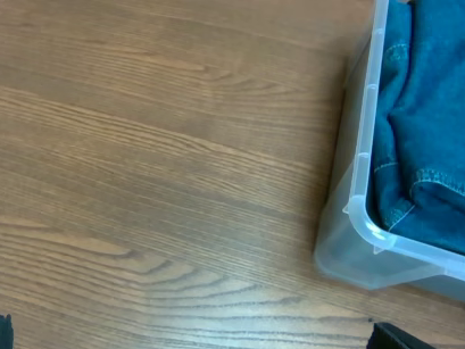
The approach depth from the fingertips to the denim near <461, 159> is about 0.220 meters.
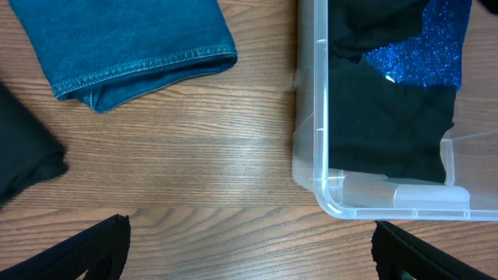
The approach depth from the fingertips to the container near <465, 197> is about 0.135 meters.
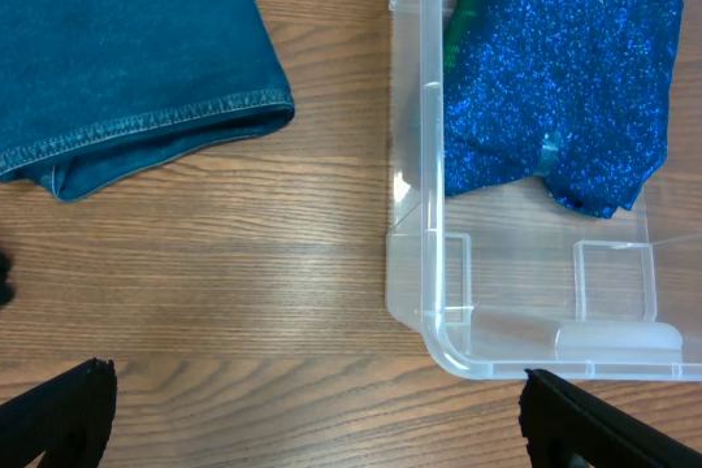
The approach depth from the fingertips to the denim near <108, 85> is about 0.231 meters.
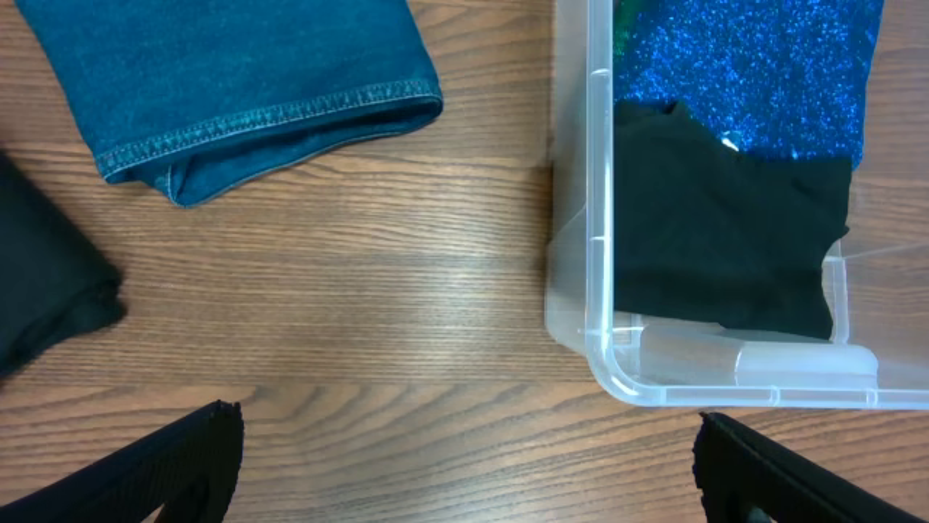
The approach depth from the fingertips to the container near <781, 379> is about 0.120 meters.
